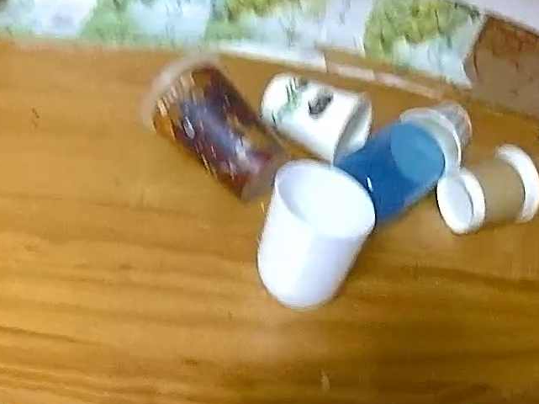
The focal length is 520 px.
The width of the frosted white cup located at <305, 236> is sixty-four millimetres.
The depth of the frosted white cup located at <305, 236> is three hundred eleven millimetres.
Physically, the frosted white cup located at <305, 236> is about one hundred four millimetres in length.
